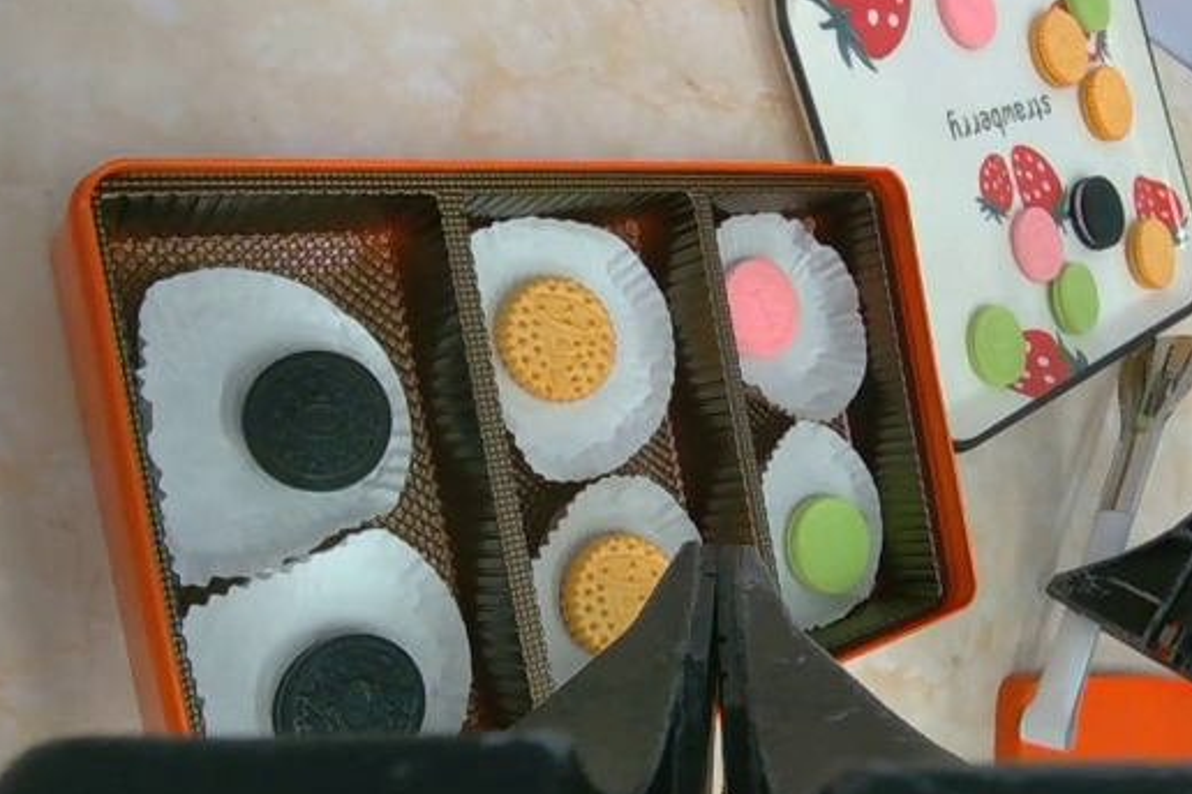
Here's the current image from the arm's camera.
[request] Which way would a fan aimed from the black disc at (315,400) at the pink cookie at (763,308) push the air, left or right as seen by the camera?
[reply] right
[request] Reading the picture like a line of English text, which of the black disc or the pink cookie would you reach last?
[reply] the pink cookie
